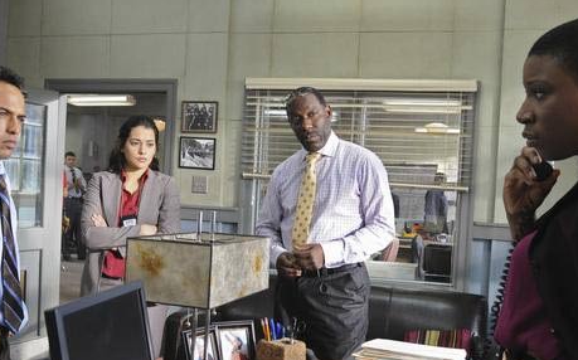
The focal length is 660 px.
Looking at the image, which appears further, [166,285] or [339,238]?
[339,238]

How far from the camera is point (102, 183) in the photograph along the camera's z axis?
10.5ft

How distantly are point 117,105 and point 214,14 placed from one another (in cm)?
580

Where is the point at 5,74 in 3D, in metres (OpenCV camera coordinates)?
(-0.94, -0.35, 2.20)

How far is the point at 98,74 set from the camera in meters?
5.76

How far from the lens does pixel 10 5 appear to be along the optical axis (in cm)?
601

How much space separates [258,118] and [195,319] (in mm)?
3804

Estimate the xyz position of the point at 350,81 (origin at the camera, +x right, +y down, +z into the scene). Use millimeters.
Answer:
(475, -761, 5133)

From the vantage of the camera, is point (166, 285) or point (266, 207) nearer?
point (166, 285)

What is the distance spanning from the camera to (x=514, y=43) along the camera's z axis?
16.0ft

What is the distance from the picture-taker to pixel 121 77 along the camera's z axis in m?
5.70

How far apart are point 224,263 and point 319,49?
157 inches

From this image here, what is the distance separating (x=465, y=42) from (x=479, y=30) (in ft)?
0.42

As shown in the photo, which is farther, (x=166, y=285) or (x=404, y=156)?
(x=404, y=156)

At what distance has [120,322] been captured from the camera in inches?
51.0

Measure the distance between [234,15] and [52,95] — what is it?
5.25ft

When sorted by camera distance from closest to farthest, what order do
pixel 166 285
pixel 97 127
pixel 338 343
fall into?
1. pixel 166 285
2. pixel 338 343
3. pixel 97 127

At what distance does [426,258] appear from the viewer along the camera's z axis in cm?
506

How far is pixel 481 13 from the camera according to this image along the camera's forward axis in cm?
500

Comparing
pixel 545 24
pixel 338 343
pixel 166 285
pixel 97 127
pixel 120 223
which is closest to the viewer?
pixel 166 285

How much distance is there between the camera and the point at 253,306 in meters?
4.28

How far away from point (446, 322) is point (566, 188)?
4.68 feet

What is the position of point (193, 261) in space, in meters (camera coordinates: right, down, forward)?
(-0.22, 0.18, 1.48)
